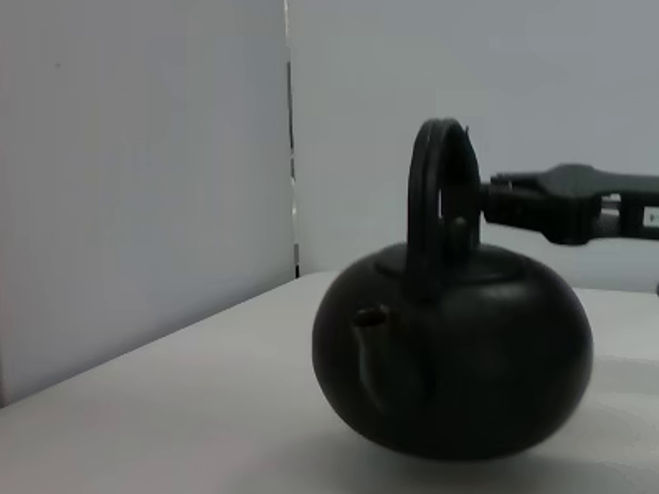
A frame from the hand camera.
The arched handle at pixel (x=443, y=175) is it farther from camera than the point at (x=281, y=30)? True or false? False
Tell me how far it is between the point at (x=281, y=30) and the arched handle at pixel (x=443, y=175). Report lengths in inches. About 19.9 inches
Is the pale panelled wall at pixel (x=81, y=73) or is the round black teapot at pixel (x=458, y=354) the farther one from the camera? The pale panelled wall
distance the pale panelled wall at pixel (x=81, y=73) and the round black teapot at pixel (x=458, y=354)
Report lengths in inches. About 14.7 inches
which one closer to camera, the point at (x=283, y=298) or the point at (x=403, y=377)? The point at (x=403, y=377)
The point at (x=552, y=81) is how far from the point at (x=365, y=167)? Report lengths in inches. About 7.3 inches
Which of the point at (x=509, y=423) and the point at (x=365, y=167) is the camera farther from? The point at (x=365, y=167)
